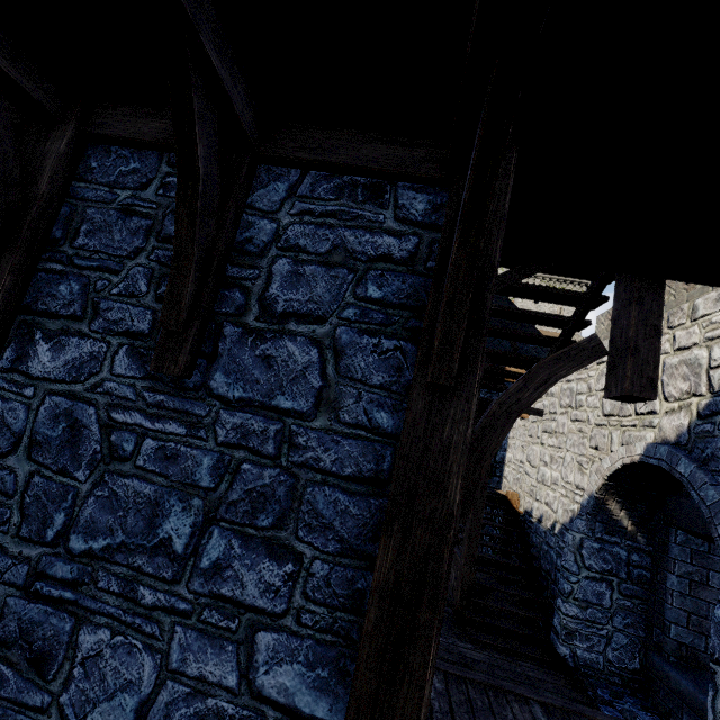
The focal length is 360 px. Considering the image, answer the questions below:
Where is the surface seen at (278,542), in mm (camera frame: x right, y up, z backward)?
(-434, -973, -1916)

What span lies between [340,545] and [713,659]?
4376 mm

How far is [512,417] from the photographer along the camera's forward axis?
123 inches

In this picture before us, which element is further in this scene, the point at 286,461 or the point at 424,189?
the point at 424,189

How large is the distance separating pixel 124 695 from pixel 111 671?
0.13 m

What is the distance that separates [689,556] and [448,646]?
4071mm

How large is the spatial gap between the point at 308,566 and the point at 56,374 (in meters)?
1.94

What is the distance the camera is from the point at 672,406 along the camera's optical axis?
5074 millimetres

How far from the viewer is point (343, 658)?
5.82ft

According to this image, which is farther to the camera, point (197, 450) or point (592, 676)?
point (592, 676)

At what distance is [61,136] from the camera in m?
2.46

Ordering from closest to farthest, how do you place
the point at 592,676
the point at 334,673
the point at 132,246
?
1. the point at 334,673
2. the point at 132,246
3. the point at 592,676

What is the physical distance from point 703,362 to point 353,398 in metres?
5.23

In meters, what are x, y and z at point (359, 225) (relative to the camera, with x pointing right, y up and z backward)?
(0.00, 0.84, -2.25)

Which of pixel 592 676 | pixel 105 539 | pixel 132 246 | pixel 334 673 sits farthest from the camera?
pixel 592 676

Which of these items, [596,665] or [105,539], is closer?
[105,539]

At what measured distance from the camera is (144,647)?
1878 mm

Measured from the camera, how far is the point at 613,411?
646 cm

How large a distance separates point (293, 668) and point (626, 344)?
3.42 m

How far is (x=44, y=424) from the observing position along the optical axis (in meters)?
2.19

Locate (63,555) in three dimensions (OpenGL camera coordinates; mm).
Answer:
(-1663, -1095, -2020)

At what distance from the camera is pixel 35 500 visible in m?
2.10

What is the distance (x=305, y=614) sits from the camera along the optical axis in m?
1.83
